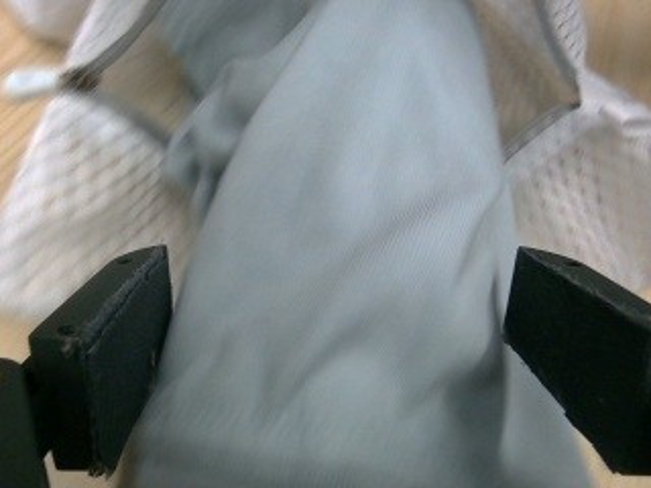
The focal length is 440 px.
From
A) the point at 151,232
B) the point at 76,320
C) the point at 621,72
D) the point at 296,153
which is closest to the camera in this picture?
the point at 76,320

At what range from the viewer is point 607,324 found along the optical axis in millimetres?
69

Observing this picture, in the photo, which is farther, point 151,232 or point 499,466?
point 151,232

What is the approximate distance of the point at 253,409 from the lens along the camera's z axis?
0.073 metres

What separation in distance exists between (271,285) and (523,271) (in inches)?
1.93

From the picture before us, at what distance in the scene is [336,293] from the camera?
76mm

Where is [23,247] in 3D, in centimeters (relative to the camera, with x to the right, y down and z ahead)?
(-9.6, 0.1, 13.4)

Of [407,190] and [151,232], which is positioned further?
[151,232]

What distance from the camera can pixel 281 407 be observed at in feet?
0.239

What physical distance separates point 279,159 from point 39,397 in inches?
2.13

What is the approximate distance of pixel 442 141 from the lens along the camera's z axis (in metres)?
0.088

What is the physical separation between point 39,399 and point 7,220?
0.098 meters

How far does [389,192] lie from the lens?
82mm

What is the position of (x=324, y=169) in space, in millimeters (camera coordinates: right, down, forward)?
(0, -14, 81)

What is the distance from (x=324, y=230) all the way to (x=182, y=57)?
13.5 cm

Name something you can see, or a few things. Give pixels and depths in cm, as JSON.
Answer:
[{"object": "pale grey cloth", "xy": [359, 295], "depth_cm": 7.6}]

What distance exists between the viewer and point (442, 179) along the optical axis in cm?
8.5

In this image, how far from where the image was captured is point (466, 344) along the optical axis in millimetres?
82
